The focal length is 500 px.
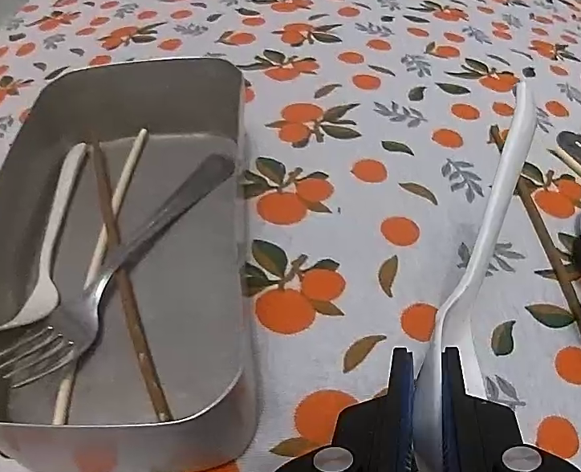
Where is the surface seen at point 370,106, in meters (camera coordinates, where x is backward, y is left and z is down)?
(-0.335, -0.053, -0.091)

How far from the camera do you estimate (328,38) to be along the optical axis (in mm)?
404

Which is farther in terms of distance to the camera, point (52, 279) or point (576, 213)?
point (576, 213)

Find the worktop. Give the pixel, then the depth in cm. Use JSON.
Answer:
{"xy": [346, 143], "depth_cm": 30.6}

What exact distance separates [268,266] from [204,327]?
4.5 centimetres

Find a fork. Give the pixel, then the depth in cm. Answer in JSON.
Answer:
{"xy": [105, 279], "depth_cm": 22.6}

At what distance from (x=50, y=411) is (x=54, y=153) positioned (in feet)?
0.490

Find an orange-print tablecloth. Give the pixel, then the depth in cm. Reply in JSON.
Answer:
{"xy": [346, 32], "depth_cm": 41.6}

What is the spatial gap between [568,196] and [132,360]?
10.57 inches

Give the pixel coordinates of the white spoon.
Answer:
(492, 241)

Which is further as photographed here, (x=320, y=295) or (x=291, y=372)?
(x=320, y=295)

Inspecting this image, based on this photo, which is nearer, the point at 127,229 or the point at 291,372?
the point at 291,372

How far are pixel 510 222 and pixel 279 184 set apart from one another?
134 mm

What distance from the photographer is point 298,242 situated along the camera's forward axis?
25.2cm

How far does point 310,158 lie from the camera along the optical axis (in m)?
0.295

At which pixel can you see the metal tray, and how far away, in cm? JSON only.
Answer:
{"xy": [105, 441], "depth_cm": 14.3}

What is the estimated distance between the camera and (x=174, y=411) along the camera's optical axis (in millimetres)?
191

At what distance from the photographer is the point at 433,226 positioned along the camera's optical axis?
0.850 ft

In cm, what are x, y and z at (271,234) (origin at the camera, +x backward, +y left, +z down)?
(-25.5, 1.0, -0.1)

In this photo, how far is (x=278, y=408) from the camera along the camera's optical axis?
193 millimetres

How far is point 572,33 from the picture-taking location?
46.8 centimetres

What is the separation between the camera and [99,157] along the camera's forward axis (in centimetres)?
28.9
